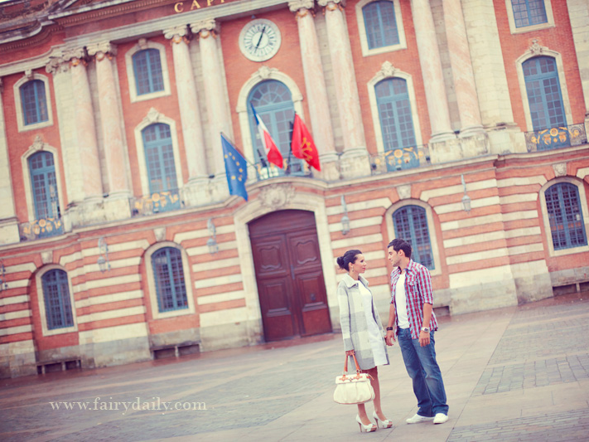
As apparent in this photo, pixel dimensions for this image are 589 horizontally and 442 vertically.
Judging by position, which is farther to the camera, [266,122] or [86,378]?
[266,122]

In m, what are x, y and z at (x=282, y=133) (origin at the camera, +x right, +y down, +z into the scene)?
(-0.45, -3.38, 25.65)

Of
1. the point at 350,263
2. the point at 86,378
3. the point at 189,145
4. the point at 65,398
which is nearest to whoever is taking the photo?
the point at 350,263

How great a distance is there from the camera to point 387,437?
6948 mm

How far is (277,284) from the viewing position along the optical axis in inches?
970

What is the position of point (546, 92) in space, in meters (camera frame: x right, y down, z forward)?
(9.40, -4.79, 24.51)

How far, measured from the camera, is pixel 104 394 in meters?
15.6

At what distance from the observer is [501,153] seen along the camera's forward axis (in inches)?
922

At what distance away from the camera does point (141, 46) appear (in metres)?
26.4

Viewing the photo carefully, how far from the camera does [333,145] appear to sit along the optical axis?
24294mm

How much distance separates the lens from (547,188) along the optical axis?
23916 mm

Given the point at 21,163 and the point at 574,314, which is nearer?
the point at 574,314

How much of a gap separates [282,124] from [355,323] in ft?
61.7

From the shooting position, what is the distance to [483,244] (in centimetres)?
2295

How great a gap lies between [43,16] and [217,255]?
38.8 ft

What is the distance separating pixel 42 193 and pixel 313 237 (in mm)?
12148

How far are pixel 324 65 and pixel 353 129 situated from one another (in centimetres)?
295

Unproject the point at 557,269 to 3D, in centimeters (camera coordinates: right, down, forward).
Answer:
(944, 173, 2358)

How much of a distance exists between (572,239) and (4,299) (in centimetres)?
2258

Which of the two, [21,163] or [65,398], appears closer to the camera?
[65,398]

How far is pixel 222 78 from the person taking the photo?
84.9 feet

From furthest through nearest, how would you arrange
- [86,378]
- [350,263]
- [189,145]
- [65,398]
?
[189,145] → [86,378] → [65,398] → [350,263]

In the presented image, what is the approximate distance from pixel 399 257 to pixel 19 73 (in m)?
25.4
